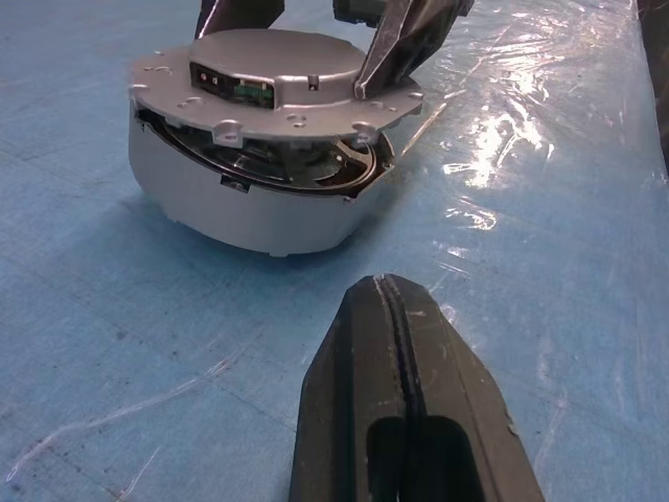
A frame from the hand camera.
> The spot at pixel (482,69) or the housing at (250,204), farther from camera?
The farther one is the spot at pixel (482,69).
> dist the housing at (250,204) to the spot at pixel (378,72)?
It's about 5.6 centimeters.
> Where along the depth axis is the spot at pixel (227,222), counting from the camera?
Somewhere near 12.4 centimeters.
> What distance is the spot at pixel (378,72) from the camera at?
Looks like 12.4 centimeters.
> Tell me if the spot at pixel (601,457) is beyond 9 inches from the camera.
no
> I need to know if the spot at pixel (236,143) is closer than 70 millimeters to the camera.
no
